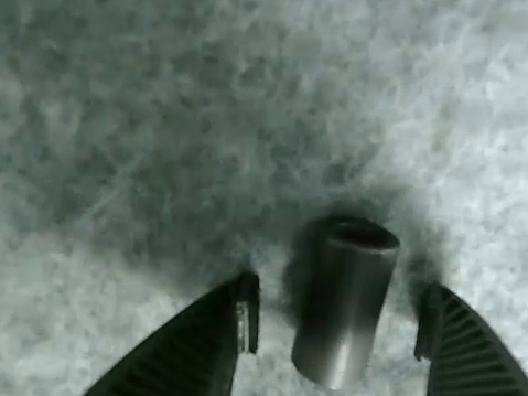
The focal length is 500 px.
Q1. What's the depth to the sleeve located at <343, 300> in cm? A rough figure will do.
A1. about 10 cm

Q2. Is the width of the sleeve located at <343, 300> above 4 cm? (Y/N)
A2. N

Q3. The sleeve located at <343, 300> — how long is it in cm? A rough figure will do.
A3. about 4 cm

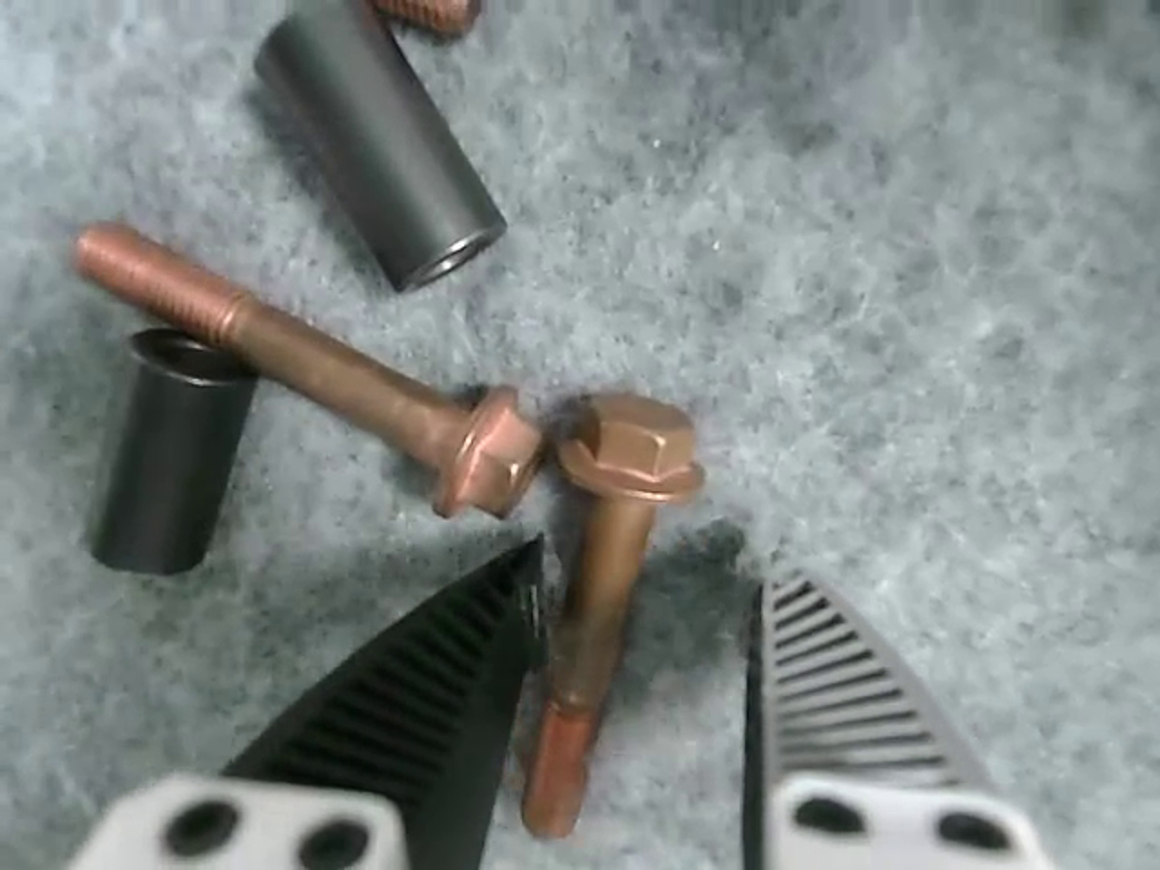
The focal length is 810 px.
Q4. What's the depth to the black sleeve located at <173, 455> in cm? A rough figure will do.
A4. about 12 cm

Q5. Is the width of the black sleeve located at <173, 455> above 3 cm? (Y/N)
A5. N

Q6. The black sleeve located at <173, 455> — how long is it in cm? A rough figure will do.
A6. about 4 cm

